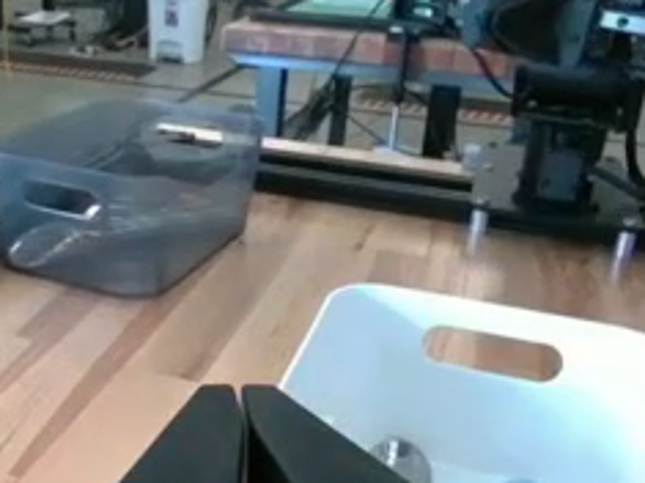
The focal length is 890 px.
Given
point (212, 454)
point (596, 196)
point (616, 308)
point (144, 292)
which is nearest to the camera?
point (212, 454)

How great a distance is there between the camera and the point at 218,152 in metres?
0.728

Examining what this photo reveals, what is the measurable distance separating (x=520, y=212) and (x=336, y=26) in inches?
46.13

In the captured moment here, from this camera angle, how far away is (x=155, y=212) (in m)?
0.538

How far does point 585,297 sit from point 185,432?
57.8 centimetres

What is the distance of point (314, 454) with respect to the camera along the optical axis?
0.084 m

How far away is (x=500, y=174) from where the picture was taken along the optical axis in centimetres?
79.5

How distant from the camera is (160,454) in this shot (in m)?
0.081

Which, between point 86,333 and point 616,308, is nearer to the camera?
point 86,333

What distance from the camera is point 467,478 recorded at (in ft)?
1.329

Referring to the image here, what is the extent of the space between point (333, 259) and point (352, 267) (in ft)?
0.054

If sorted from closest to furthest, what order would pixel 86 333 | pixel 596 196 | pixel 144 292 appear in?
pixel 86 333 → pixel 144 292 → pixel 596 196

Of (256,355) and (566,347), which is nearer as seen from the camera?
(566,347)

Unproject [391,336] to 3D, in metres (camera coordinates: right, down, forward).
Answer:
(0.028, 0.042, 0.403)

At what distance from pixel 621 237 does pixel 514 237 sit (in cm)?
7.5

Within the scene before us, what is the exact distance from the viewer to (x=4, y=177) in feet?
1.771

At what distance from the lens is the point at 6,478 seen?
1.206 feet

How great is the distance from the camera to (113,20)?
5.152 metres

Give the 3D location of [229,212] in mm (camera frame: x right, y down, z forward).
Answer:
(-69, -21, 643)

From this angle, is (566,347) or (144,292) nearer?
(566,347)

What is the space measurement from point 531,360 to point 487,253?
0.215 m

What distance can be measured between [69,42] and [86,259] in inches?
200.58

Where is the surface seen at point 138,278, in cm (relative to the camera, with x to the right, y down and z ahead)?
(-11.6, 2.3, 54.7)
